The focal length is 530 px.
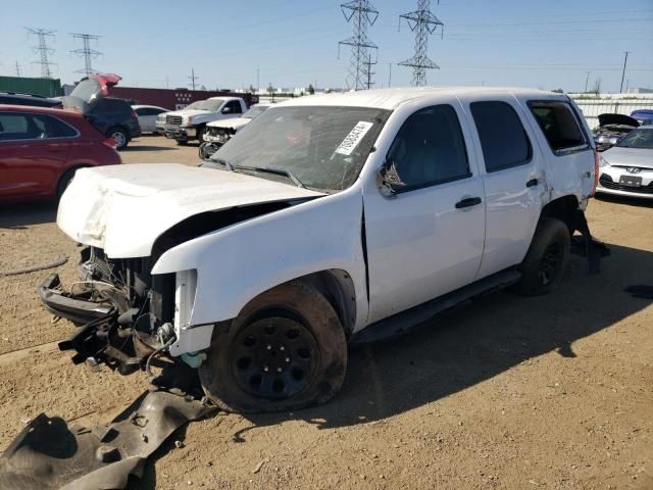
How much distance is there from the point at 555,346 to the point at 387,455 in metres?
2.08

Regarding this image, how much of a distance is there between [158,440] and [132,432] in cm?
17

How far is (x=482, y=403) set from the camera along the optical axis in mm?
3443

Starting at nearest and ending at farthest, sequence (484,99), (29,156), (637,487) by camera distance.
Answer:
(637,487) < (484,99) < (29,156)

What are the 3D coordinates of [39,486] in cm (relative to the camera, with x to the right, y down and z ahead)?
(-134, 113, 249)

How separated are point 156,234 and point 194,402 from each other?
107 cm

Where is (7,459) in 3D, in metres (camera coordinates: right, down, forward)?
(-1.53, 1.03, 2.56)

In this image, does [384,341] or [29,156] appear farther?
[29,156]

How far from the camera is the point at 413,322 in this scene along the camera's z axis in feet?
12.3

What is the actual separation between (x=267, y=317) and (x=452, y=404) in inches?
52.7

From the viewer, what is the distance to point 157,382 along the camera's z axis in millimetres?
3264

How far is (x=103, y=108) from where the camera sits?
61.4 ft

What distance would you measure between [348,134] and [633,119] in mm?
14264

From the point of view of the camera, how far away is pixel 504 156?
4441mm

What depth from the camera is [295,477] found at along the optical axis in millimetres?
2729

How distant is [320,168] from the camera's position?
3.59 m

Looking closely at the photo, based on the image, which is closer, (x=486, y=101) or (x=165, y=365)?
(x=165, y=365)

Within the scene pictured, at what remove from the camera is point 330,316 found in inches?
128

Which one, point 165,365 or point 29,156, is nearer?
point 165,365

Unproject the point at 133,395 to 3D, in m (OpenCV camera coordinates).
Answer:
(-1.24, 0.96, 3.41)

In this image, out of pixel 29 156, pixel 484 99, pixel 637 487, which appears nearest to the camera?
pixel 637 487

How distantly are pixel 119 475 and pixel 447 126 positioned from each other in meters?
3.12

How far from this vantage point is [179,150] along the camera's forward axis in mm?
19562
